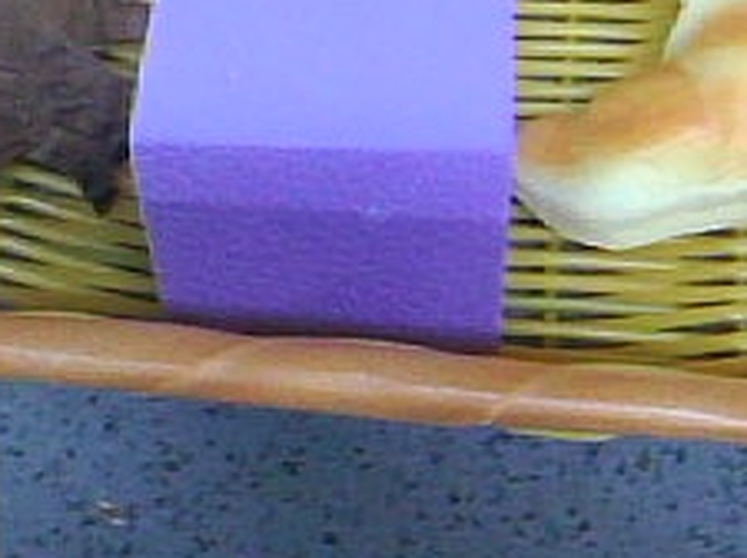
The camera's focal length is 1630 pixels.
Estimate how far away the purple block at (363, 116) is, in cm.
25.7
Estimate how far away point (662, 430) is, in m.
0.228
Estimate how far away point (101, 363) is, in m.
0.226
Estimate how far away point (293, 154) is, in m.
0.255
